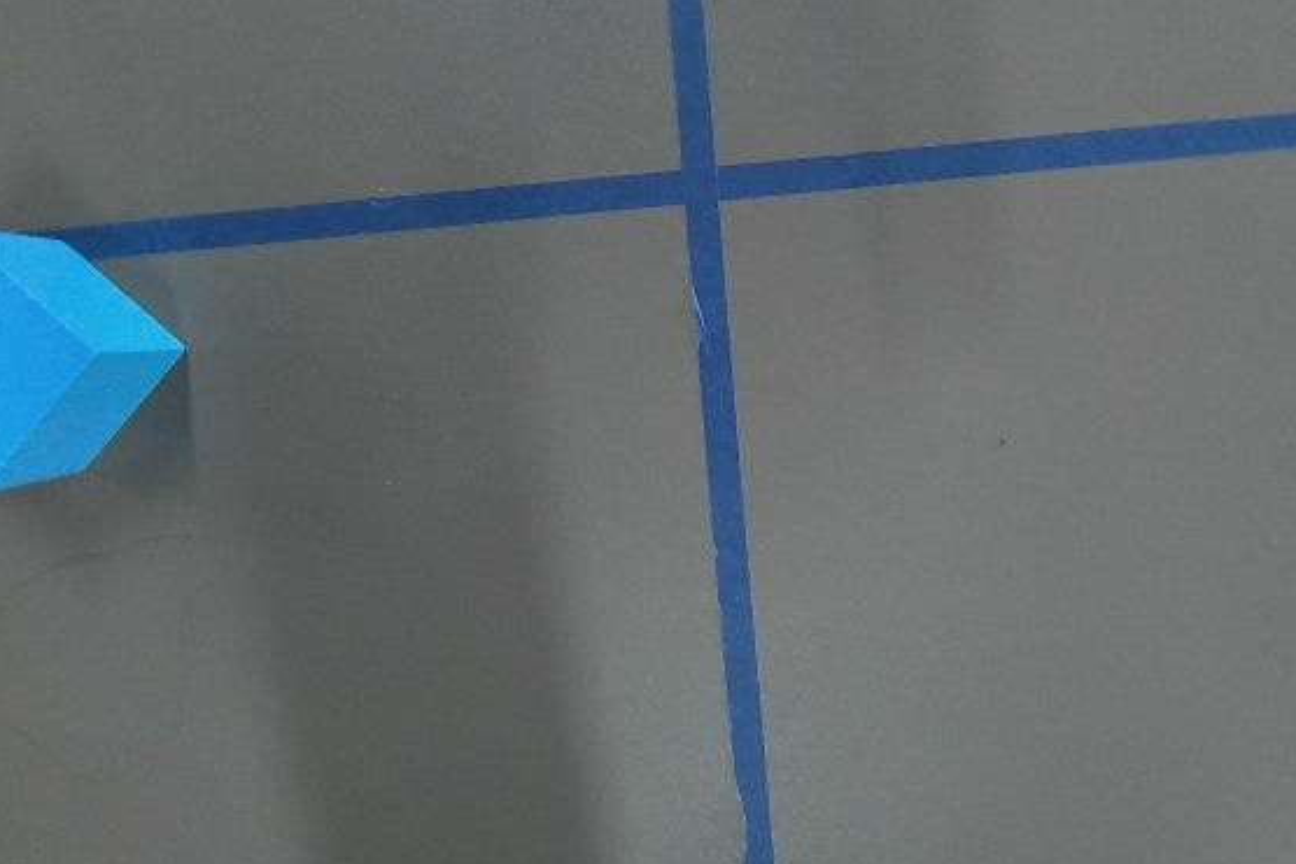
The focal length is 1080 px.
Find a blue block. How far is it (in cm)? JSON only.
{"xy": [36, 359], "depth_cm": 27.1}
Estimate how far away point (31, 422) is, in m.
0.272
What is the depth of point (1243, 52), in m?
0.317
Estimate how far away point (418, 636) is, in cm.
33.2
